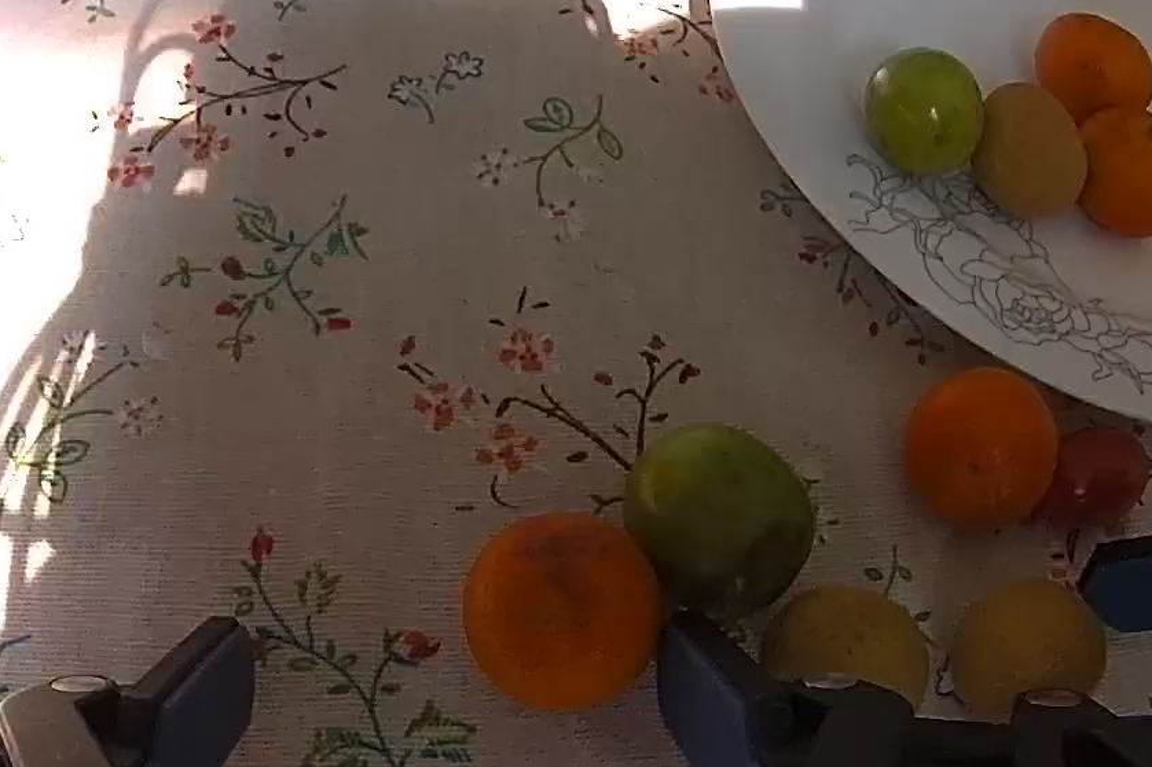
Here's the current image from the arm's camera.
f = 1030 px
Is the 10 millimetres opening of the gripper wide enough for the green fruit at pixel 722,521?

no

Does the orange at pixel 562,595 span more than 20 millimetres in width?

yes

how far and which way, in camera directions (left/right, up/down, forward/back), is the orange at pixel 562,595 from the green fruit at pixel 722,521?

left by 26 millimetres / down by 10 millimetres / back by 6 millimetres

